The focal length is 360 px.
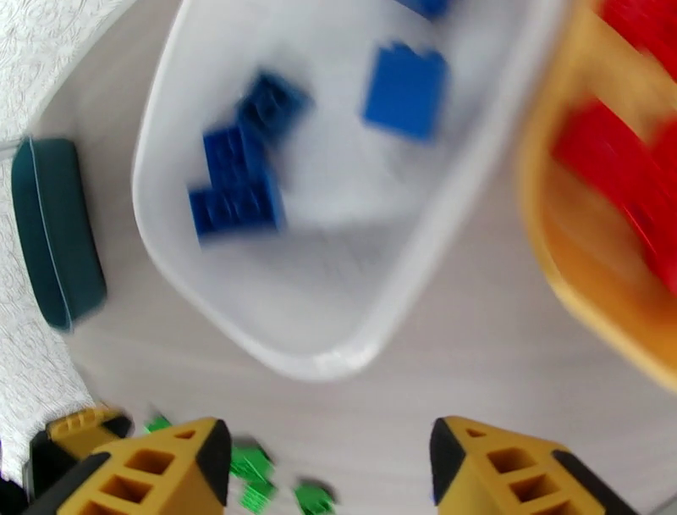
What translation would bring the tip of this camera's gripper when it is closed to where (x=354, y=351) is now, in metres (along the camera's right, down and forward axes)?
(0.006, -0.011, 0.059)

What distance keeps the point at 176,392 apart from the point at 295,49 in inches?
14.00

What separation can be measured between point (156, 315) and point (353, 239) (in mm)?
228

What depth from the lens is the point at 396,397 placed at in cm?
22.9

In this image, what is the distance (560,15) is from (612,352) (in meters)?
0.183

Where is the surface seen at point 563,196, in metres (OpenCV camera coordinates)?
(0.113, -0.032, 0.147)

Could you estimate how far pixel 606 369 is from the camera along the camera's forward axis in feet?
0.526

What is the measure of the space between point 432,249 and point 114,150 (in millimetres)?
309

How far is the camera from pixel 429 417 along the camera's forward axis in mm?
223

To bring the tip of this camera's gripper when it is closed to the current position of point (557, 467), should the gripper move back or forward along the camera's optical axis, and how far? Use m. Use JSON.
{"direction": "back", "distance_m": 0.036}

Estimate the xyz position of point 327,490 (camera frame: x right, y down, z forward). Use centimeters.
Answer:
(-0.7, 22.4, 29.8)

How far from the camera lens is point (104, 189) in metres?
0.303

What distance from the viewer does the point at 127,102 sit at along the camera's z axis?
0.842 feet

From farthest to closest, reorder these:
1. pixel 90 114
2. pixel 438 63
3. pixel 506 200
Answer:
pixel 90 114, pixel 506 200, pixel 438 63

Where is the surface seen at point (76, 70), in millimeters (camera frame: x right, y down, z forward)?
(-313, -231, 286)

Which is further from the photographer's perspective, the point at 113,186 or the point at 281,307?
the point at 113,186

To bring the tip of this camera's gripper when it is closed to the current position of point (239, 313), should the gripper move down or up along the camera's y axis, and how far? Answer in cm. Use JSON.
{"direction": "up", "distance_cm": 2.2}

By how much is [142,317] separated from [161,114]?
0.242 m

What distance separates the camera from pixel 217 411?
1.069ft

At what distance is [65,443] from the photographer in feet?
0.494

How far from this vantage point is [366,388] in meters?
0.237

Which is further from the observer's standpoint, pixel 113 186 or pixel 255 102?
pixel 113 186

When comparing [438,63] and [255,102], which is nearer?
[438,63]

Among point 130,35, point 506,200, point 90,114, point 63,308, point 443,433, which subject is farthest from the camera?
point 63,308

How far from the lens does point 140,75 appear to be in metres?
0.241

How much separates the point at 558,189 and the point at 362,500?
309mm

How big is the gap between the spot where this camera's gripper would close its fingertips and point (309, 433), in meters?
0.212
